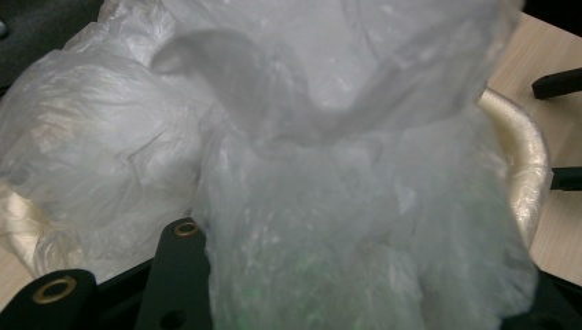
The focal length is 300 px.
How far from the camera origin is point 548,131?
0.286 meters

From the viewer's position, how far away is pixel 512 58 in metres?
0.323

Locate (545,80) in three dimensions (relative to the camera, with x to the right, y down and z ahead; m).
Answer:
(0.244, -0.081, 0.283)

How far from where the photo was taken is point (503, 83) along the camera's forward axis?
30.9 cm

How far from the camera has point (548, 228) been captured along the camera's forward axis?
0.248 m

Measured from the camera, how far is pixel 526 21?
1.132 feet

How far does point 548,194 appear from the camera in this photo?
0.260m

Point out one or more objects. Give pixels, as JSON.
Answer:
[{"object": "crumpled clear plastic bag", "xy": [295, 171]}]

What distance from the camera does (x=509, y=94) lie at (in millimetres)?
303

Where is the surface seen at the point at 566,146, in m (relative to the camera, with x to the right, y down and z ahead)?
(0.259, -0.018, 0.279)

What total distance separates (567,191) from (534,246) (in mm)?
65

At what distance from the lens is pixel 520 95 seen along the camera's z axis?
0.303 metres
